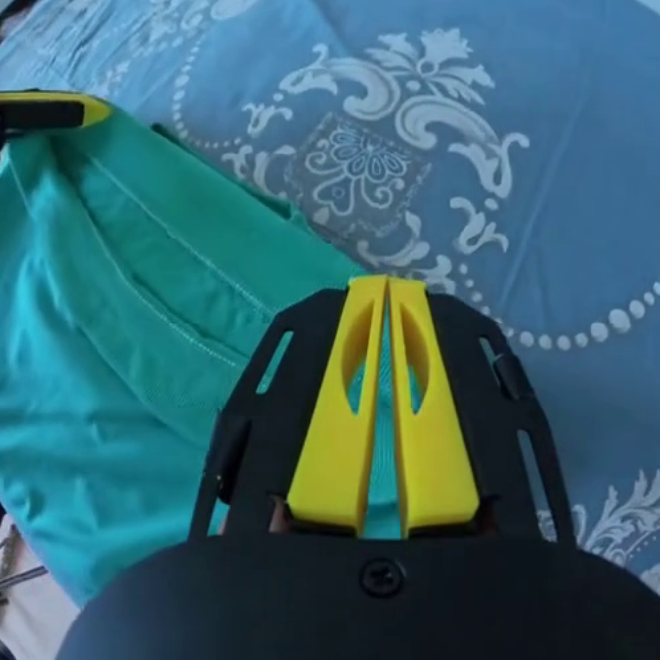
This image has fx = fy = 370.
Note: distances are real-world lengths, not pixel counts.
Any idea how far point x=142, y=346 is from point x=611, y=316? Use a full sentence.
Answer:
The segment joining point x=142, y=346 and point x=611, y=316 has a length of 50.5 centimetres.
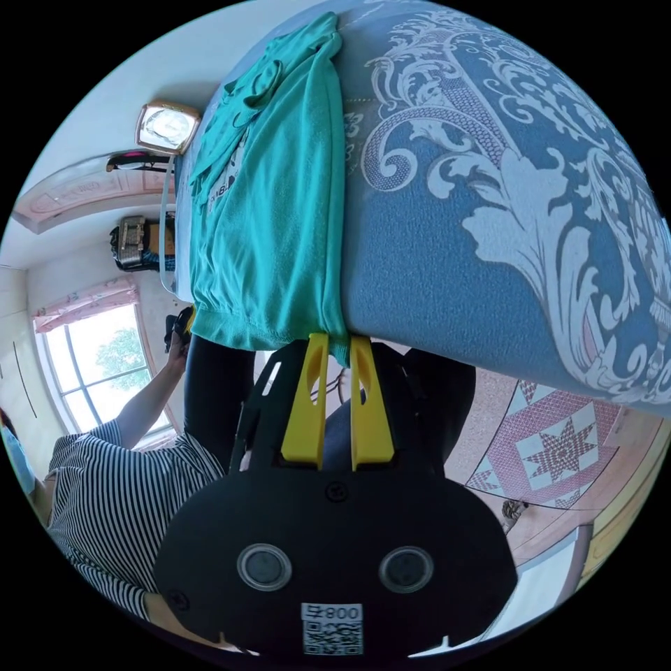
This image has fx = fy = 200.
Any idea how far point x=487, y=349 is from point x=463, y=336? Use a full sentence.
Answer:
The segment joining point x=487, y=349 and point x=463, y=336 has a length of 2.2 centimetres.
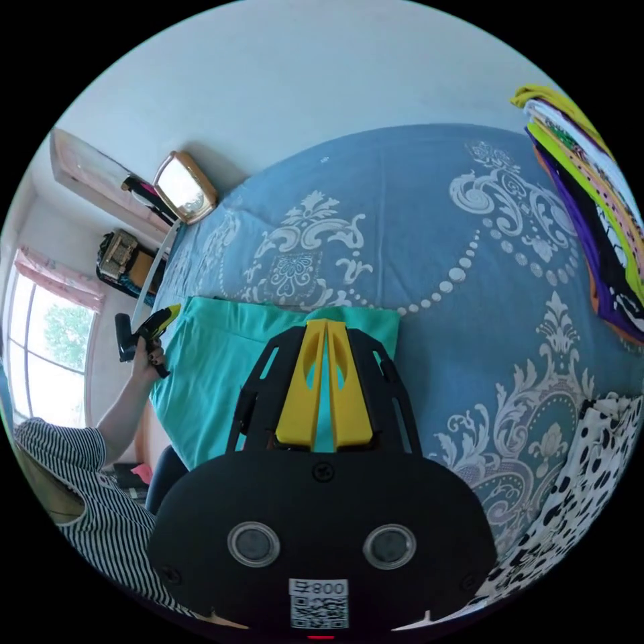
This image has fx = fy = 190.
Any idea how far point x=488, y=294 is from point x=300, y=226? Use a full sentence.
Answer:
The segment joining point x=488, y=294 and point x=300, y=226 has a length of 44.3 centimetres.
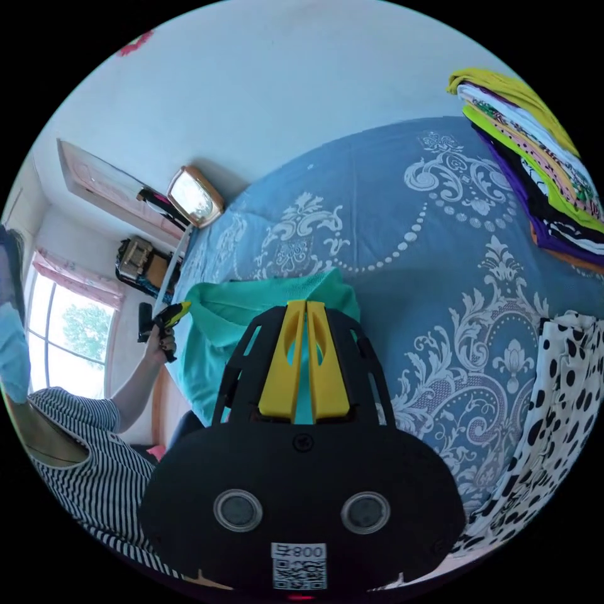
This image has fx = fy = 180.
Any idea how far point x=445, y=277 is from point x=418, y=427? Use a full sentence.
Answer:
The segment joining point x=445, y=277 and point x=418, y=427 has a length of 25.9 centimetres.
